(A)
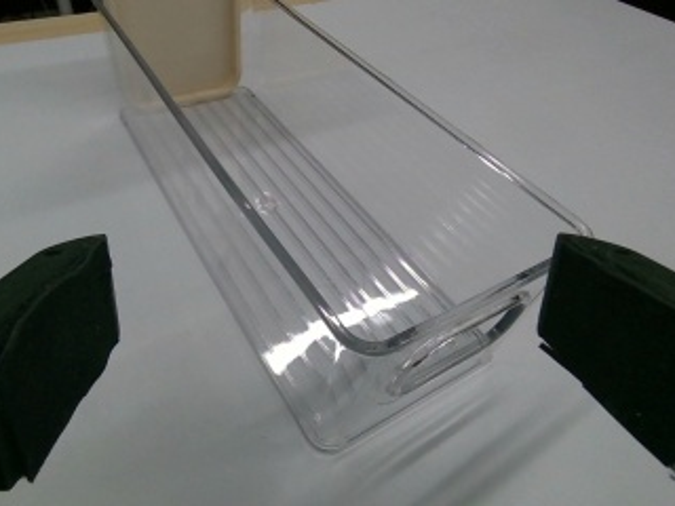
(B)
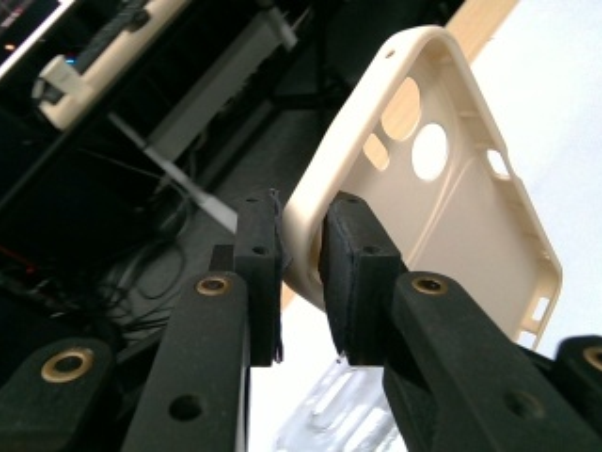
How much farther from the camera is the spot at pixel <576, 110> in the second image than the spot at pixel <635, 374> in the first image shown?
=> 0.290 metres
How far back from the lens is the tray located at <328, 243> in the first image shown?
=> roughly 0.237 metres
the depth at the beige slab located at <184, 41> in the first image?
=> roughly 0.280 metres
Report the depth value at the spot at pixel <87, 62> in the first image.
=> roughly 0.329 metres
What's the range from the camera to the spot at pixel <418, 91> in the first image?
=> roughly 0.368 metres
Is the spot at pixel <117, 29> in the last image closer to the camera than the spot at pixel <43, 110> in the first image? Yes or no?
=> no
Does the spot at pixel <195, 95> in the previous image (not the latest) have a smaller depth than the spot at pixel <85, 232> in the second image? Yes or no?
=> yes
